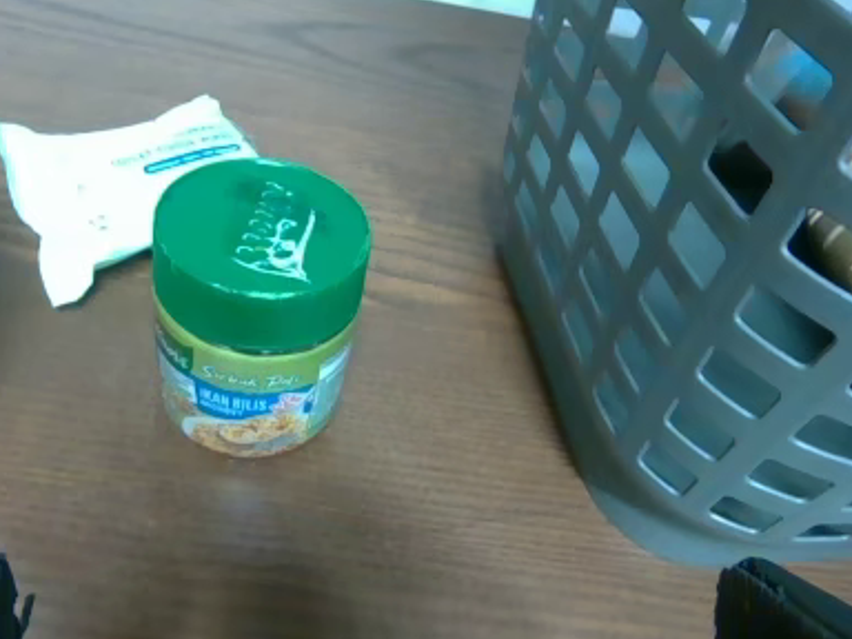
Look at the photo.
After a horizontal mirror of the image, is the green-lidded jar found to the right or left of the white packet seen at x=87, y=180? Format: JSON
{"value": "left"}
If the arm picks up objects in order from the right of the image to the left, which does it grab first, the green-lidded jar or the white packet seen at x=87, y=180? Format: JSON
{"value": "the green-lidded jar"}
